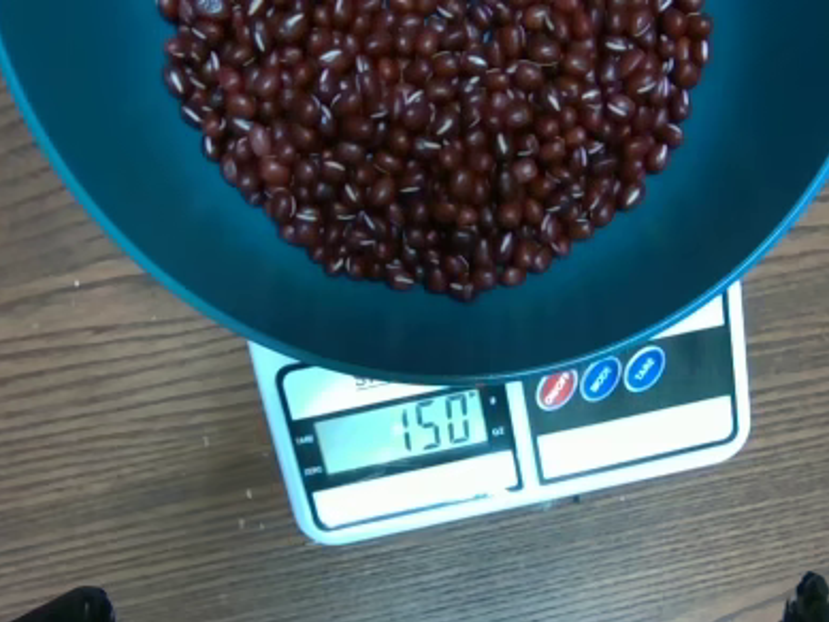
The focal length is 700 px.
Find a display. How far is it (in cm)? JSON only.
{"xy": [437, 424], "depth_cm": 22.0}
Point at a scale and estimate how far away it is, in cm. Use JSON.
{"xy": [408, 456], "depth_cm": 22.1}
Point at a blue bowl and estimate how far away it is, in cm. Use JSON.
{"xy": [791, 73], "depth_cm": 15.0}
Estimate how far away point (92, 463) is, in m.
0.230
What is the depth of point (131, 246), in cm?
12.5
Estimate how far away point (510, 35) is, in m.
0.175
